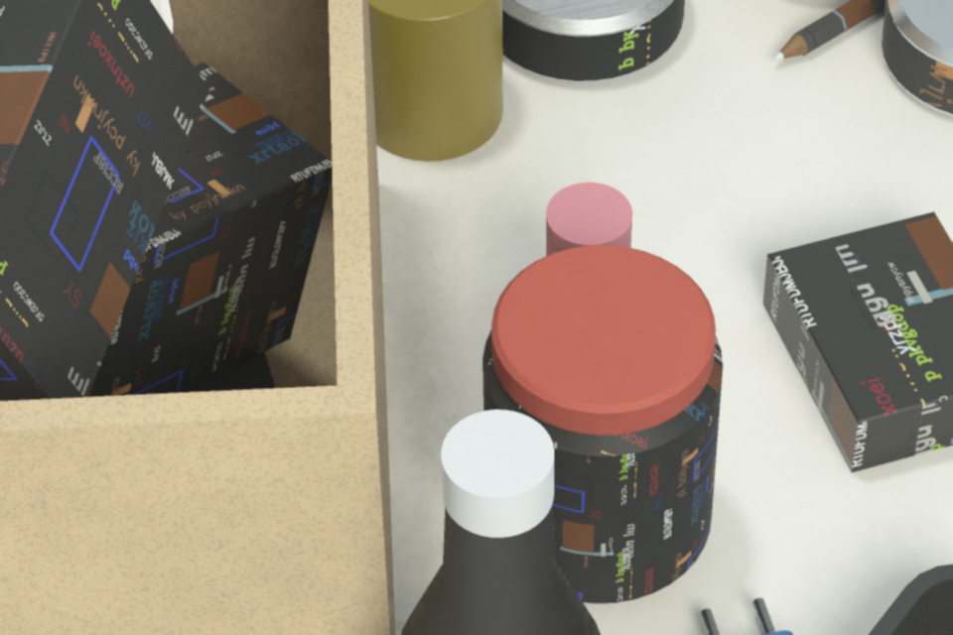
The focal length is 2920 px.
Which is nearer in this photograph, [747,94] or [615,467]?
[615,467]

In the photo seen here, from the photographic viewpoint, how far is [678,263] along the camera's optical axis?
1.130 m

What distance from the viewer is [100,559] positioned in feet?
2.759

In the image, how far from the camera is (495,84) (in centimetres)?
115.9

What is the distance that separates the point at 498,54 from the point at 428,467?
183 mm

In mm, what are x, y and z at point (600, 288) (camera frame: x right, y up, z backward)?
(41, 10, -977)

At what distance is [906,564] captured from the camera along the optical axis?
1033 mm

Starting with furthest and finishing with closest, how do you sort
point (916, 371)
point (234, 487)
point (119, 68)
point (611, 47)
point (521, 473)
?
point (611, 47) → point (916, 371) → point (119, 68) → point (234, 487) → point (521, 473)

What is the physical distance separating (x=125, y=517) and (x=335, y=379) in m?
0.269

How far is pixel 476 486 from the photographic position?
766mm

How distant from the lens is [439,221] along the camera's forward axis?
3.762 ft

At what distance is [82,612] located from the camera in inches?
33.86

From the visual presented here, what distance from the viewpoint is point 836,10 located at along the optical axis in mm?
1209

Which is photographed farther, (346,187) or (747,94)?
(747,94)

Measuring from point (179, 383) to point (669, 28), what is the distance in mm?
297

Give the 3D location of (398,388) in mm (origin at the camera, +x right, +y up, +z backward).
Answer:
(-29, -27, -1090)

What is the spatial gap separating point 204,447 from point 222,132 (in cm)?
21.3

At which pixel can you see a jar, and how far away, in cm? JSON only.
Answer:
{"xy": [614, 410], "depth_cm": 94.3}
